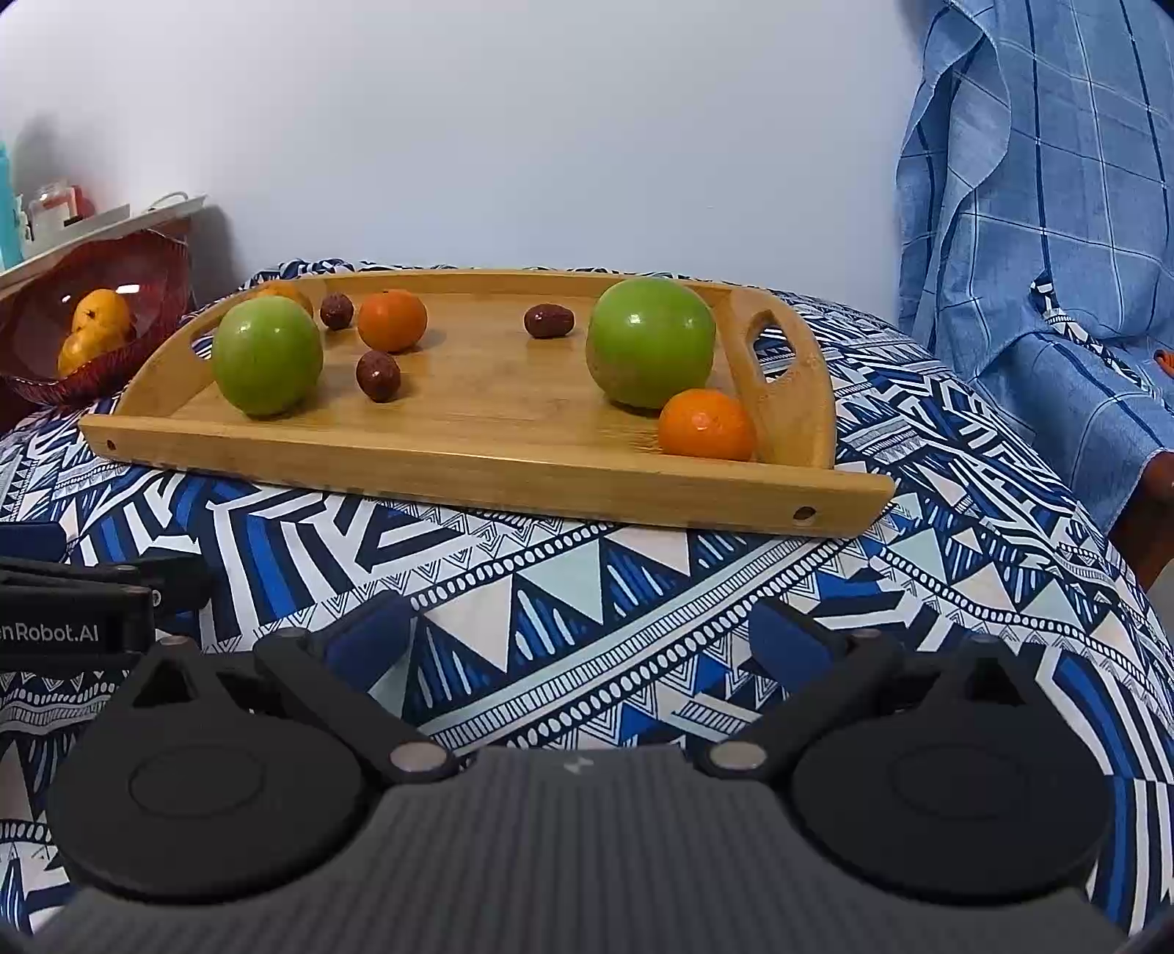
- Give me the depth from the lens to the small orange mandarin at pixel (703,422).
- 18.4cm
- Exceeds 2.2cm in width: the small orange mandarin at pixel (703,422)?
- yes
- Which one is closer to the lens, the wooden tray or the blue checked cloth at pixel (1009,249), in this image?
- the wooden tray
